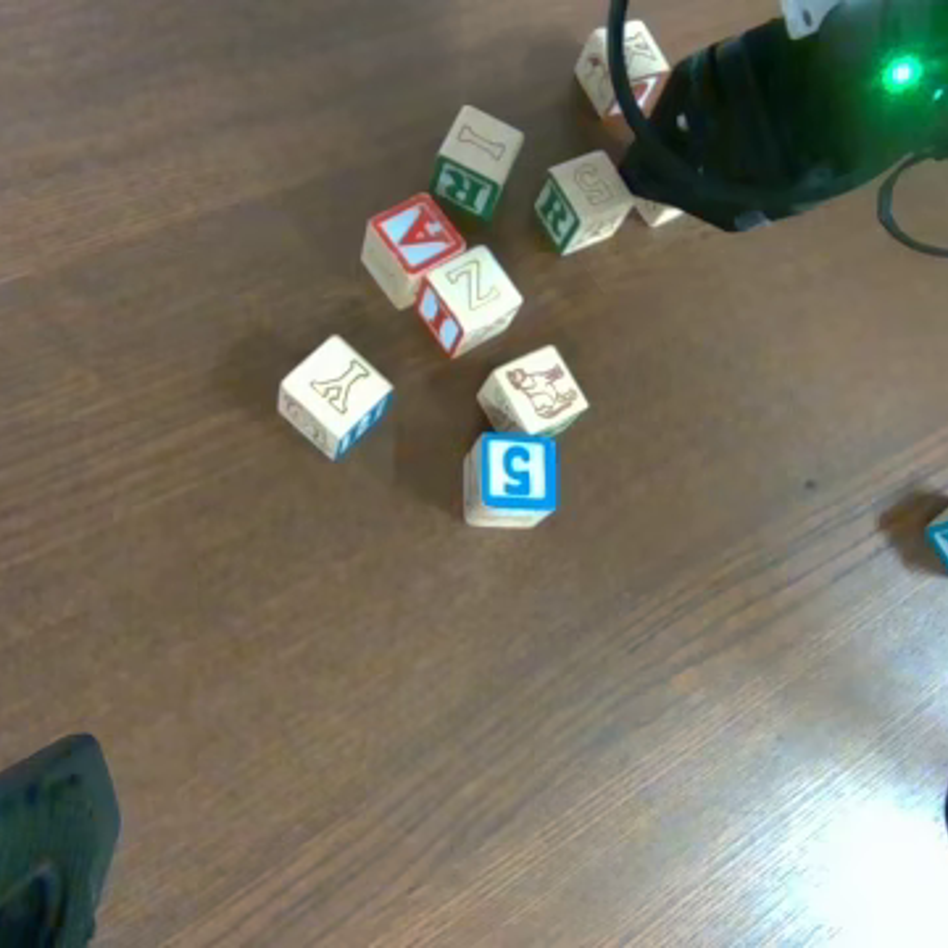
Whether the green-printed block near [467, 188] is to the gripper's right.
No.
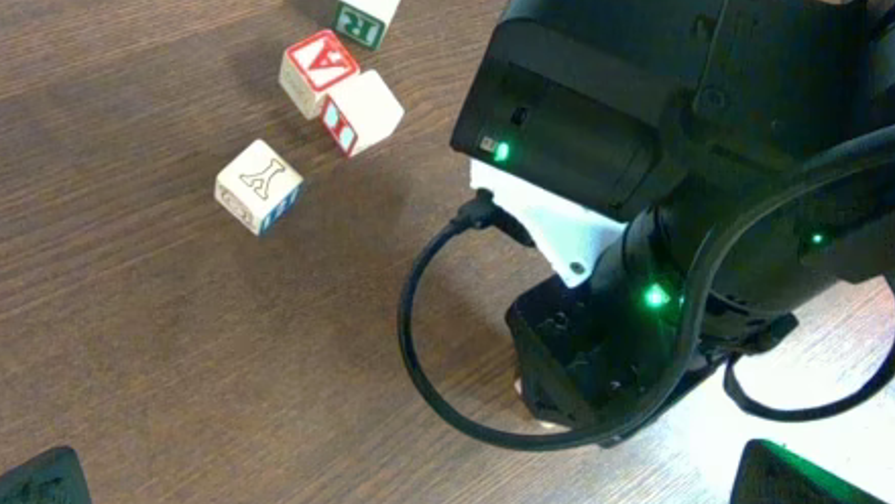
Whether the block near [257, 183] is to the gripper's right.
No.
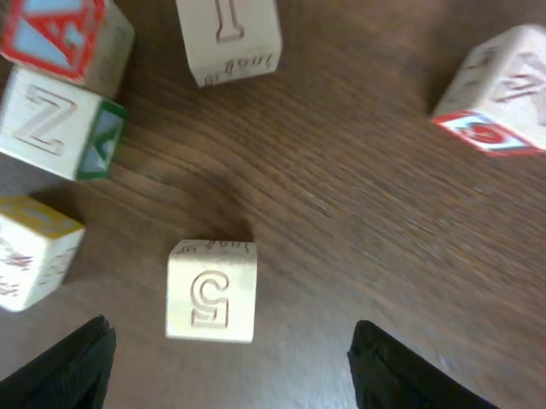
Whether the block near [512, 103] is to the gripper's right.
Yes.
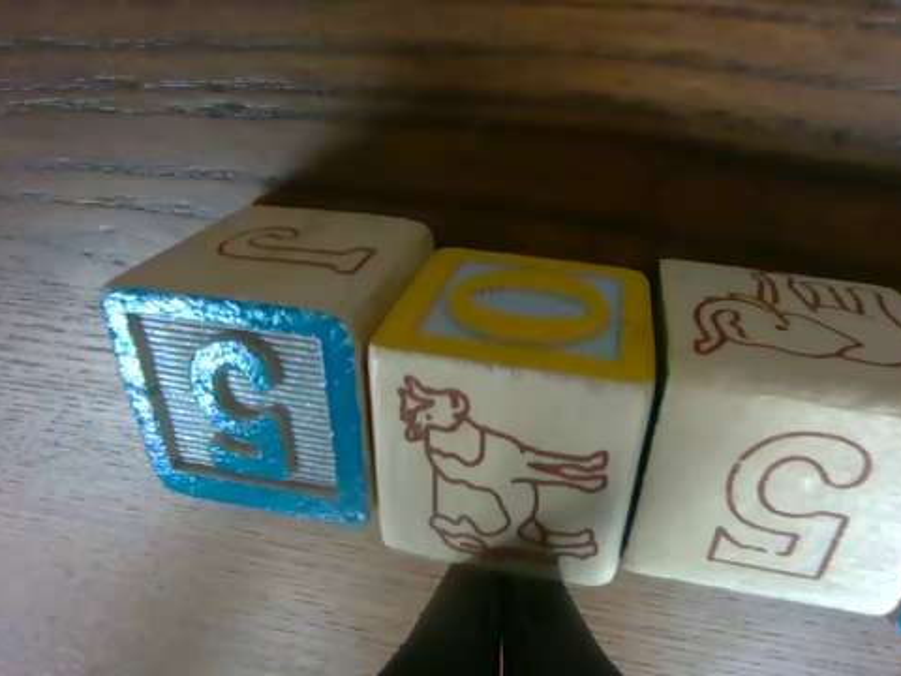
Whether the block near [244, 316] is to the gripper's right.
No.
